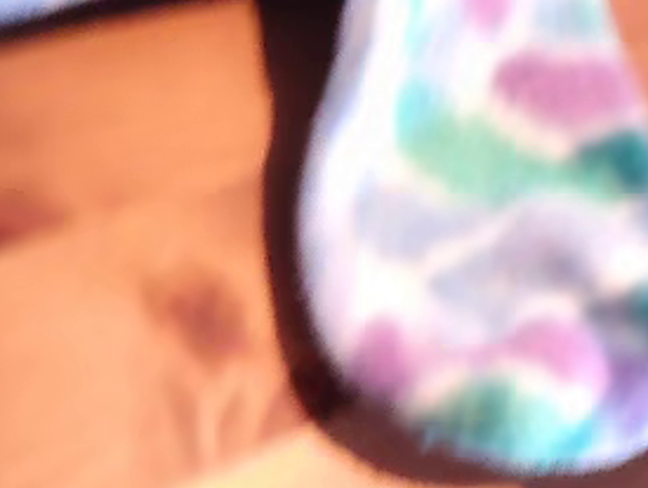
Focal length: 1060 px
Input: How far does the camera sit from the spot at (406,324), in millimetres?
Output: 174 mm
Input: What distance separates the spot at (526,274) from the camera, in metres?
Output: 0.183 m
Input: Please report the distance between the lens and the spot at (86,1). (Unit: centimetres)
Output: 19.9 cm
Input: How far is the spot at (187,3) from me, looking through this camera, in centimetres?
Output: 20.6 cm
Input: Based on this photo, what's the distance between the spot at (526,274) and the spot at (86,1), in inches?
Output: 3.7 in
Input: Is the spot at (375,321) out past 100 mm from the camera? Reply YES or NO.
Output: YES
